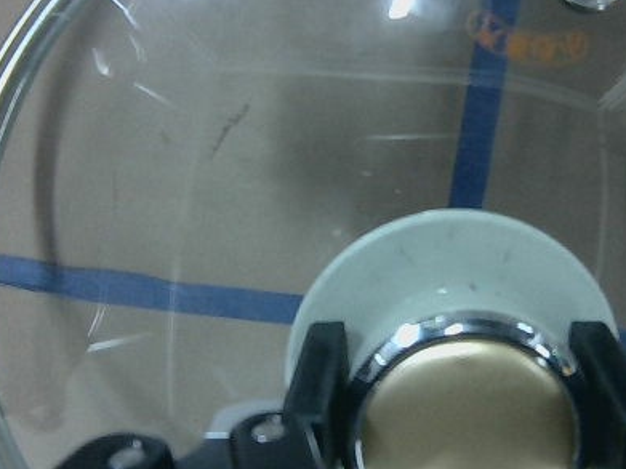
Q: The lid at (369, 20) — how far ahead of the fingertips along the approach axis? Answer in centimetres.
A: Around 5.6 cm
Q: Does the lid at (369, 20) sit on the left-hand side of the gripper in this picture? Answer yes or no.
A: Yes
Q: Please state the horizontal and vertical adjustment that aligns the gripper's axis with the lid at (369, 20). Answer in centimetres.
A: Left: 2.2 cm, up: 7.3 cm
